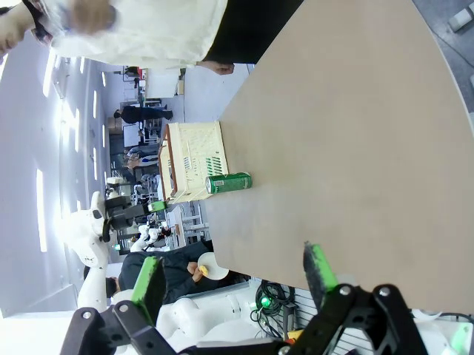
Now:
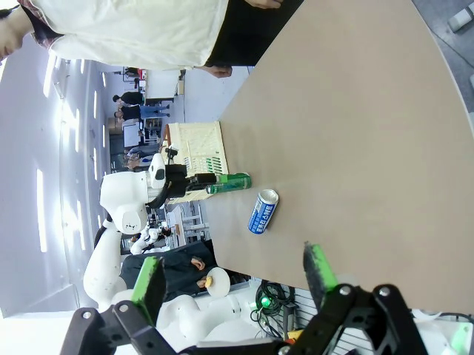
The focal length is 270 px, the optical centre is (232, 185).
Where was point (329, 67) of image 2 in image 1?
[329, 67]
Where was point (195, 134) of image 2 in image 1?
[194, 134]
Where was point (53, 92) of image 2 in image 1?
[53, 92]
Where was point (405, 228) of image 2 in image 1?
[405, 228]
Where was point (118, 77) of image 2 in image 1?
[117, 77]
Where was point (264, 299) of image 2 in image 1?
[263, 299]
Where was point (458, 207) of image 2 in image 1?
[459, 207]
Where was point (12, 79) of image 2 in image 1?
[12, 79]
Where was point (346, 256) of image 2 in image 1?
[347, 256]
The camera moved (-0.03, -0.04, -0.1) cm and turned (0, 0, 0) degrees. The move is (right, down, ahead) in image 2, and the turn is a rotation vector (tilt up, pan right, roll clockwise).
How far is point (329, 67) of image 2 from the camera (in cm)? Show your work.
In image 1: (329, 67)
Lens distortion: too large to triangulate
Estimated depth ≈ 39.1 cm
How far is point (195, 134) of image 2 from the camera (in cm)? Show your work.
In image 1: (194, 134)
Lens distortion: small
Without the rotation = (194, 134) rotated by (0, 0, 0) degrees = (194, 134)
Disparity in x = 194 - 195 = -1 px, too small to triangulate
Estimated depth ≈ 85.9 cm
